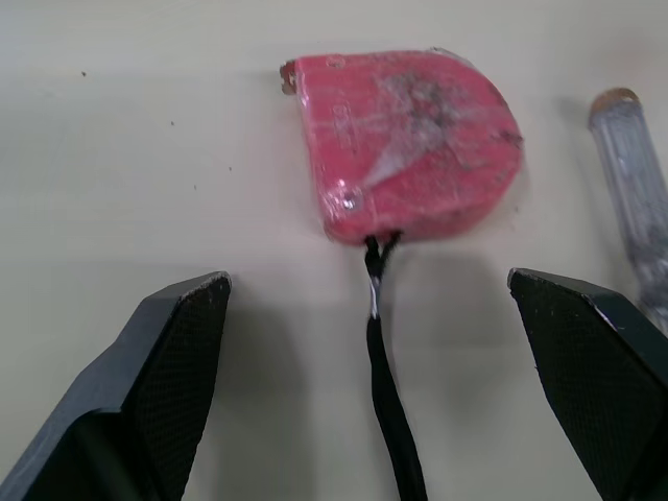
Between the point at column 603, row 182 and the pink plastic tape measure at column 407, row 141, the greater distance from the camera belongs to the point at column 603, row 182.
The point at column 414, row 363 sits 9.8 centimeters from the camera.
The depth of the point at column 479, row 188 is 10.1 centimeters.
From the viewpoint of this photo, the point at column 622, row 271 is 11.5 centimeters away.
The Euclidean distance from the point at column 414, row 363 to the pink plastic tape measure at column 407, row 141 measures 5.5 centimeters.
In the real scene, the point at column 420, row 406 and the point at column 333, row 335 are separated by 2.6 centimeters, point to point.
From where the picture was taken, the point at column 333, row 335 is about 9.9 centimeters away.
